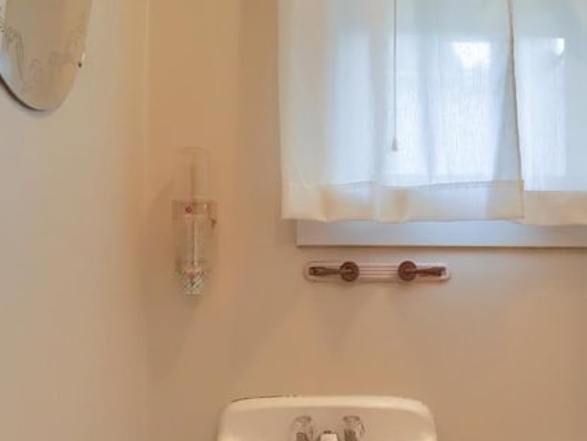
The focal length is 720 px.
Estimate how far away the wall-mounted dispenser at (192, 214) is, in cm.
156.4
